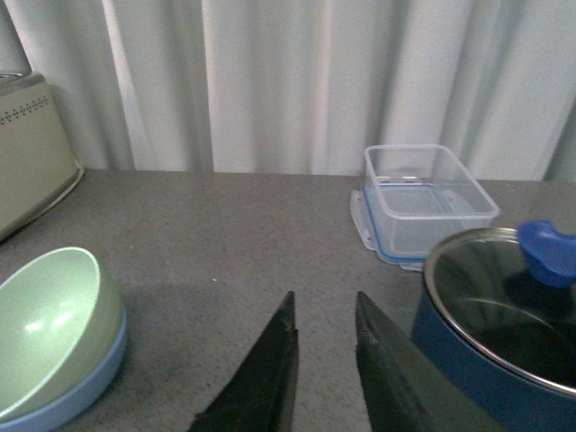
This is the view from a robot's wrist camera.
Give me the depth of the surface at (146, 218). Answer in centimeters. 53.3 centimeters, roughly.
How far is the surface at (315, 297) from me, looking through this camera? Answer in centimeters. 39.3 centimeters from the camera.
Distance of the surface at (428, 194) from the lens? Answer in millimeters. 587 millimeters from the camera.
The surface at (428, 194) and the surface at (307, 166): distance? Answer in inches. It comes to 8.5 inches.
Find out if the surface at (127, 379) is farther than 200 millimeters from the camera yes
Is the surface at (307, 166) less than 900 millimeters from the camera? yes
